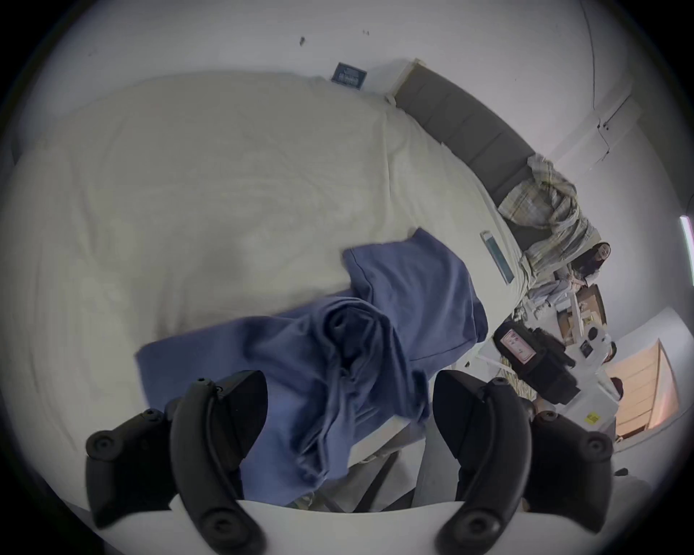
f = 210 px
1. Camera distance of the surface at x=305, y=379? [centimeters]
About 16.4 cm
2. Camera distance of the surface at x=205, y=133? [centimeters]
About 24.1 cm
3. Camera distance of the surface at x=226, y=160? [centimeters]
About 23.9 cm
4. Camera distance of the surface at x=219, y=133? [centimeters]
About 25.4 cm
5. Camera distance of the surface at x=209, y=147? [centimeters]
About 23.3 cm
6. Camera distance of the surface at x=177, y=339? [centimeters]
About 13.4 cm
